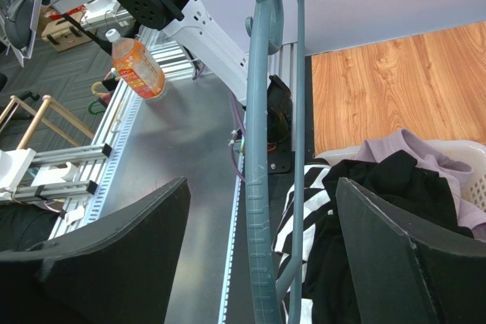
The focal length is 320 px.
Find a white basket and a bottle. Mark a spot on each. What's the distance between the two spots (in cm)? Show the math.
White basket: pixel (484, 191), depth ~ 44.2 cm
Bottle: pixel (136, 64), depth ~ 82.9 cm
Offset across the image ~ 70.2 cm
Depth offset = 82.9 - 44.2 = 38.7 cm
Straight-line distance = sqrt(offset across the image**2 + depth offset**2) = sqrt(70.2**2 + 38.7**2) = 80.2 cm
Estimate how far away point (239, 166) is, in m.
0.692
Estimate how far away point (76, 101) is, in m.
2.533
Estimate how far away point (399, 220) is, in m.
0.091
